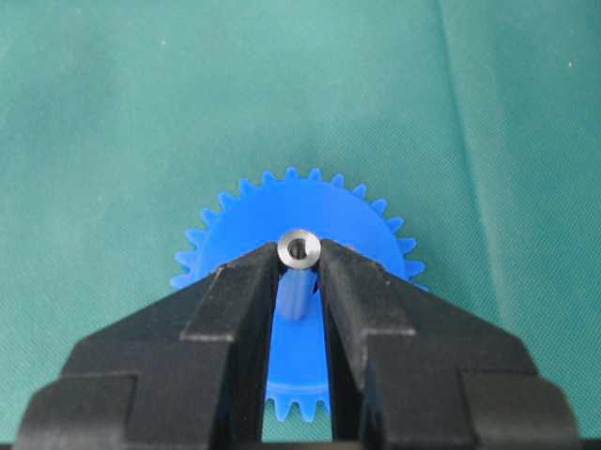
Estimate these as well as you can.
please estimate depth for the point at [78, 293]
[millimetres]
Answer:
The depth is 233 millimetres.
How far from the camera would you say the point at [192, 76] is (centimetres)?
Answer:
It's roughly 25.3 centimetres from the lens.
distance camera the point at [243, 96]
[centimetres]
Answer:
It's about 25.2 centimetres away.
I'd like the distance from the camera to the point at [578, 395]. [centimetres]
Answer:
It's 23.4 centimetres away.
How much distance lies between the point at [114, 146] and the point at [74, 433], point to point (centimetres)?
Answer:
Approximately 19.2 centimetres.
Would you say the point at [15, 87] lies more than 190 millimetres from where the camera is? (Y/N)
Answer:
Y
